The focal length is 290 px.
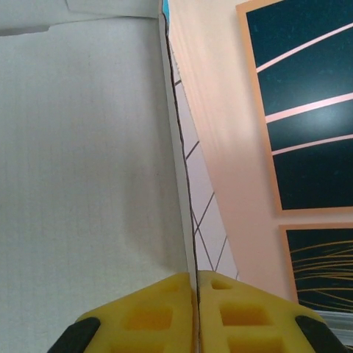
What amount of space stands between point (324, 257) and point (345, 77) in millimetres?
314

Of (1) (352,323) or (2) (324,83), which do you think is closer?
(2) (324,83)

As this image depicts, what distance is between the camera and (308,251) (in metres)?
0.51

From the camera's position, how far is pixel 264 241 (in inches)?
21.04

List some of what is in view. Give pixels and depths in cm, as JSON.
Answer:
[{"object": "white panel", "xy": [65, 162], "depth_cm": 13.2}]

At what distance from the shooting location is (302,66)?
14.61 inches

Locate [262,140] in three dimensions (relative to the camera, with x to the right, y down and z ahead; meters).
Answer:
(0.132, -0.055, 0.440)

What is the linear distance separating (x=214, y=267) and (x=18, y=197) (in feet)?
1.34

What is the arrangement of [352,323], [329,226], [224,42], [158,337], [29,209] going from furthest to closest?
[352,323], [329,226], [224,42], [29,209], [158,337]

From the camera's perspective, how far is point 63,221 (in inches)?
5.03

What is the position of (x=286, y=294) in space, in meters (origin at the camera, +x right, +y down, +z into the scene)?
(0.225, 0.242, 0.580)

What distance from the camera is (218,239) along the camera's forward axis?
1.684 feet

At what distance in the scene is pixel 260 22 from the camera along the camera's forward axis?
0.36 metres

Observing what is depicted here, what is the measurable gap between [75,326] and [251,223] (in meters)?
0.49

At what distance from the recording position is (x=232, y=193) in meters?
0.51

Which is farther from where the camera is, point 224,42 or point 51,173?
point 224,42

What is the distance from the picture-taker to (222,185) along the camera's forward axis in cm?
50.5

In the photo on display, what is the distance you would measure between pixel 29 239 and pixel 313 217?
0.46 meters
